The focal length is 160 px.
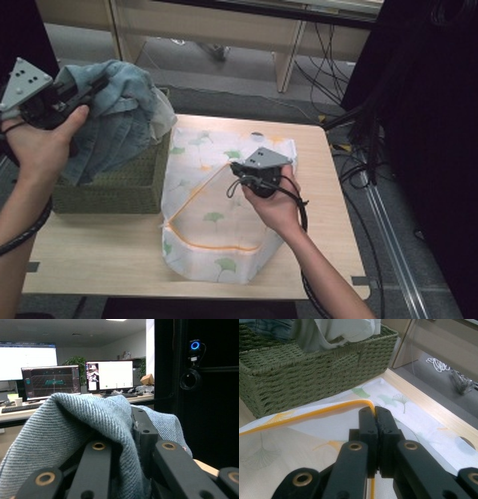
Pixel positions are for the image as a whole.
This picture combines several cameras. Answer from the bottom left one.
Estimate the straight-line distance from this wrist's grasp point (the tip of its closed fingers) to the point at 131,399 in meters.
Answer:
1.439

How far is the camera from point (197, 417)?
1374mm

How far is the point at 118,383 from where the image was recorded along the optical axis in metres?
2.043

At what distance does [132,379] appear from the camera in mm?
2087

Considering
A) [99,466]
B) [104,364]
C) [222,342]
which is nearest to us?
[99,466]

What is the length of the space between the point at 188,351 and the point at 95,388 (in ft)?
3.575

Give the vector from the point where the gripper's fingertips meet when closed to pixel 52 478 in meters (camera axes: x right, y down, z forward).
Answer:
(-0.030, 0.020, -0.052)

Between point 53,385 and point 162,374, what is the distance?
1.165 meters

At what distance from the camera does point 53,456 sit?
8.0 cm

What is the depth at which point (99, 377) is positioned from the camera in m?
1.952

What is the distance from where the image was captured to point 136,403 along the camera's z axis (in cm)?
141.4

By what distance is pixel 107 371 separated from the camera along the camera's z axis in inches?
77.33

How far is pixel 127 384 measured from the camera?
6.825 feet

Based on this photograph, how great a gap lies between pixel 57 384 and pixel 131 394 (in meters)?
0.870

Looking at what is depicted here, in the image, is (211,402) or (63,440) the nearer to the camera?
(63,440)

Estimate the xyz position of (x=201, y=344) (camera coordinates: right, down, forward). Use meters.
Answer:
(0.613, -0.480, 1.247)

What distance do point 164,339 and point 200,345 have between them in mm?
277

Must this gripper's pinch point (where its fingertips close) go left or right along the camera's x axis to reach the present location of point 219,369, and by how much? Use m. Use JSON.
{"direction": "right", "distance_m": 0.702}

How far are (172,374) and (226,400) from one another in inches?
17.93

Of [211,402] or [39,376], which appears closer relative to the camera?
[211,402]

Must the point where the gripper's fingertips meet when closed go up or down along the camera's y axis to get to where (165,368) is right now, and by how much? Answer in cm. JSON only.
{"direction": "up", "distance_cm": 35.8}

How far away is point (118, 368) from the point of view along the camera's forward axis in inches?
78.76

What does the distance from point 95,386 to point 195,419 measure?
45.13 inches

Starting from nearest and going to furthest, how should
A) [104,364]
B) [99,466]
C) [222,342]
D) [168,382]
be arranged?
[99,466], [222,342], [168,382], [104,364]

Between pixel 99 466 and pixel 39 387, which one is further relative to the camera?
pixel 39 387

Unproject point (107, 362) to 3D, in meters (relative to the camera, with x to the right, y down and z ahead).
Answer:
(-0.141, -0.551, 1.941)

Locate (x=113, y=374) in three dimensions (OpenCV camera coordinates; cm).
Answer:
(-8.0, -41.8, 199.6)
